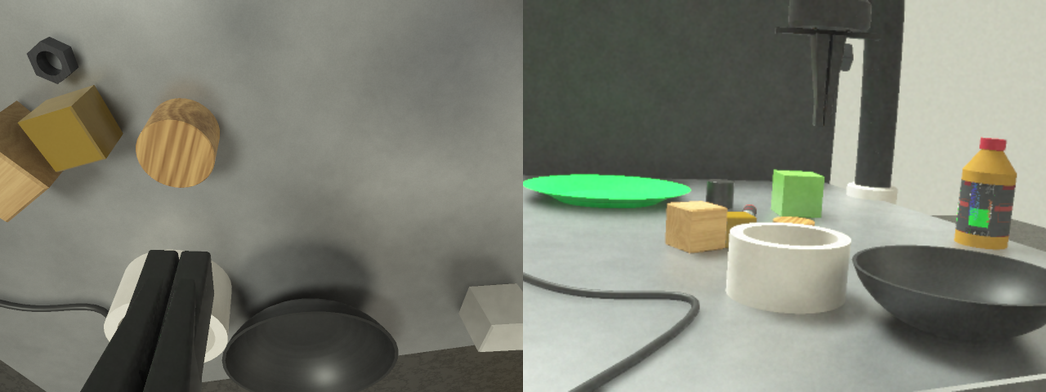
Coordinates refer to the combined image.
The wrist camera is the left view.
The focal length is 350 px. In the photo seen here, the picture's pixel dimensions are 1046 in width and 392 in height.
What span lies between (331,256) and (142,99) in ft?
0.611

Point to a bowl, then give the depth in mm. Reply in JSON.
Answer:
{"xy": [310, 349], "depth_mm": 368}

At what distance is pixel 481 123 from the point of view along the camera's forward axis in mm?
216

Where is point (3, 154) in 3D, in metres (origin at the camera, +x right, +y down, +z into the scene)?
(-0.134, -0.021, 0.181)

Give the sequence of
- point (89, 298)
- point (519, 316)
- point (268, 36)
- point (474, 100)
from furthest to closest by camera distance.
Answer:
point (89, 298)
point (519, 316)
point (474, 100)
point (268, 36)

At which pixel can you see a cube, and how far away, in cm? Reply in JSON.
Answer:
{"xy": [494, 317], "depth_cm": 28.4}

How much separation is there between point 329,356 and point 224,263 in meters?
0.166

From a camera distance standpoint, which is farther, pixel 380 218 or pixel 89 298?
pixel 89 298

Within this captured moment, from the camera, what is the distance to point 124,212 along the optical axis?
10.23 inches

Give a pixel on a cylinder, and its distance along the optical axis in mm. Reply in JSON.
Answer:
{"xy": [179, 143], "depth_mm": 190}

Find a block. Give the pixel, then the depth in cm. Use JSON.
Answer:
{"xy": [73, 129], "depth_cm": 18.3}

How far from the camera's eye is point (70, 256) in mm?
289

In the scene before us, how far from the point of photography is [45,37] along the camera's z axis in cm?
18.6

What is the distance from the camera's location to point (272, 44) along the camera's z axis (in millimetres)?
188

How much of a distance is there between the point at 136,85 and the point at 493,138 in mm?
222

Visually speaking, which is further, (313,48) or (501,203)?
(501,203)

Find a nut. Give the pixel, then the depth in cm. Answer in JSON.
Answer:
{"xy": [46, 66], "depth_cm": 19.0}

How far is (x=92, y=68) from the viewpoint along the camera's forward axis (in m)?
0.196

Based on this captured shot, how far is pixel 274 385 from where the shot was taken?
1.187 feet

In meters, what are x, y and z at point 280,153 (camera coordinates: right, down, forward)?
(0.013, -0.028, 0.229)

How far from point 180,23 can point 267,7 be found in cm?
4.6

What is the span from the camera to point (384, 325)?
34.9cm
